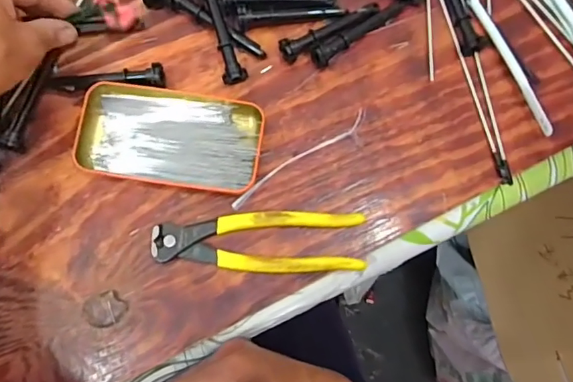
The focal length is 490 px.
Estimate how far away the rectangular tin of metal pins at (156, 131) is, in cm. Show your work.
Edge pixels: (77, 125), (260, 154)
Physical size: about 14.9 cm
Size in the image = sqrt((260 - 77)^2 + (154 - 125)^2) = 185 px
Depth = focal length * physical size / size in the image = 490 * 14.9 / 185 = 39.5 cm
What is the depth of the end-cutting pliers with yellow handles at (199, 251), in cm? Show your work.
Edge pixels: (155, 260), (363, 260)
Physical size: about 16.7 cm
Size in the image = 363 - 155 = 208 px
Depth = focal length * physical size / size in the image = 490 * 16.7 / 208 = 39.3 cm
